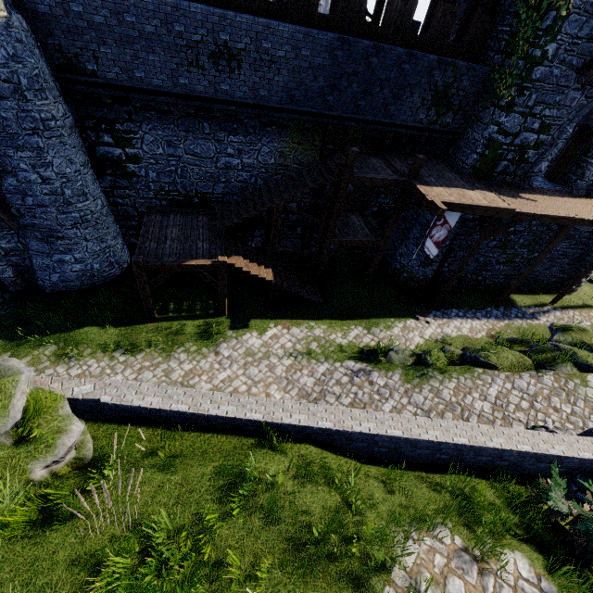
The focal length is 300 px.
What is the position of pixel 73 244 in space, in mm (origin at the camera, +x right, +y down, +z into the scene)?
(-9142, -2148, 12164)

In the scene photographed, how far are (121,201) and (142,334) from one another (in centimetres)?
678

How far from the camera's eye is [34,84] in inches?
361

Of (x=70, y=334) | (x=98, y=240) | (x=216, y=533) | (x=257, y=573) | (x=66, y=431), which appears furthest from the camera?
(x=98, y=240)

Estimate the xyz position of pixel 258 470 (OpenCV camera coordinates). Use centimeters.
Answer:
(-70, 316, 540)

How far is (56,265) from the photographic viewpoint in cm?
1250

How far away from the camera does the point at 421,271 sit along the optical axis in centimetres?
1641

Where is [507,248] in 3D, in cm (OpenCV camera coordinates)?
(1209, -274, 1700)

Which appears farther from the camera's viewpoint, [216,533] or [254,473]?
[254,473]

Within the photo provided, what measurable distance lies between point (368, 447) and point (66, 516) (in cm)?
560

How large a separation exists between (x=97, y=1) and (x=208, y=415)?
12914 mm

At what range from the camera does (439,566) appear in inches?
191

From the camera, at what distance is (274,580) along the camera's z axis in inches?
173

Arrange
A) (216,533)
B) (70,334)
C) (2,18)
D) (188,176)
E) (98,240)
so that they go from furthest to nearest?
(188,176)
(98,240)
(70,334)
(2,18)
(216,533)

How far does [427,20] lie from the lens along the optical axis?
13.7 metres

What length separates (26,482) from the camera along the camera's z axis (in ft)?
15.3

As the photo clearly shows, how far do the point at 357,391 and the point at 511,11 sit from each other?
1688 centimetres

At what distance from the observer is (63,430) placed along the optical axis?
17.1ft

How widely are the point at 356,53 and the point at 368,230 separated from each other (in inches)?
288

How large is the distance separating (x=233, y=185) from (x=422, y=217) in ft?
33.0

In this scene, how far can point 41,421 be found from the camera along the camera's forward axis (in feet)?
16.9

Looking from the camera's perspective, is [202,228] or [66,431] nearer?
[66,431]
